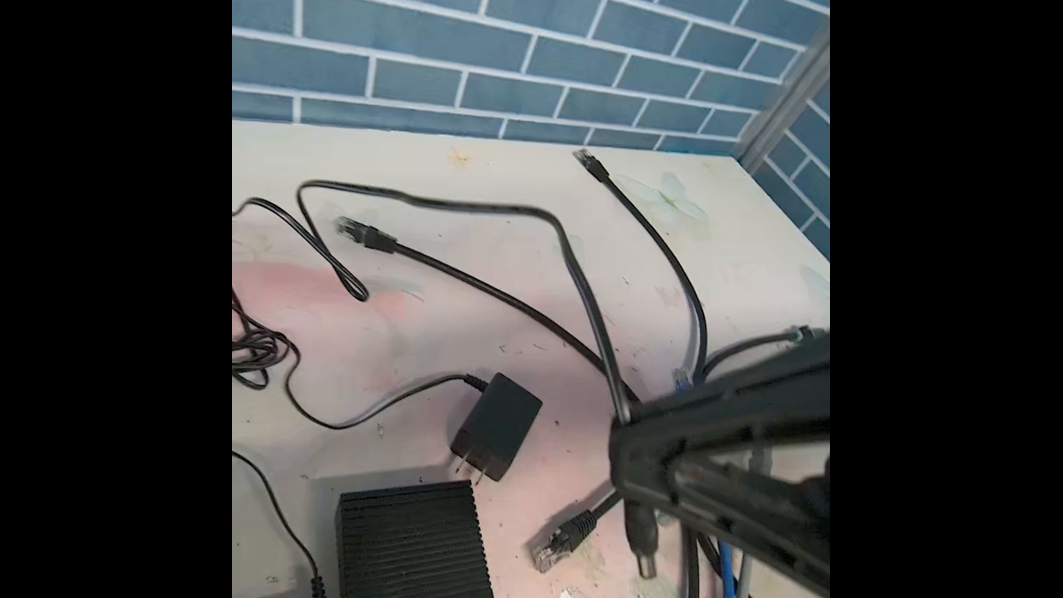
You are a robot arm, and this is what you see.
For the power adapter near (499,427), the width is 3.5 cm.
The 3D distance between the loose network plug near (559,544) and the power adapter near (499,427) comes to 6.9 cm.
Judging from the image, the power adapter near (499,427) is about 5.4 cm long.
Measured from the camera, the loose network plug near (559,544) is 26.4 cm away.
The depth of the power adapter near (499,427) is 27.7 cm.
